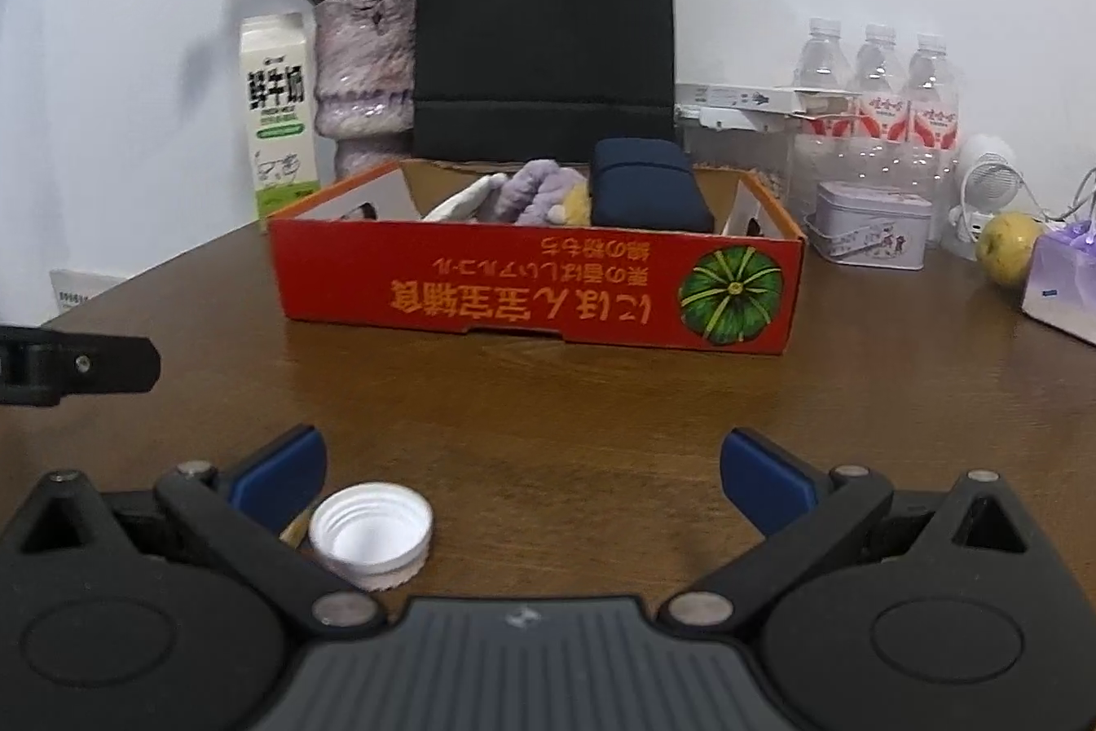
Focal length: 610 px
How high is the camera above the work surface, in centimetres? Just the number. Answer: 15.9
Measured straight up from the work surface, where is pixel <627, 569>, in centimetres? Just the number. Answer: 0.0
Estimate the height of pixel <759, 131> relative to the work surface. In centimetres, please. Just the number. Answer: 10.8
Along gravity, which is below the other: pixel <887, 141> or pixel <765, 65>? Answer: pixel <887, 141>
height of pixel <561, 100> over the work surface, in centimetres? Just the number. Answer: 12.6
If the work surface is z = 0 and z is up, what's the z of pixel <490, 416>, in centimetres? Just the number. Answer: 0.0
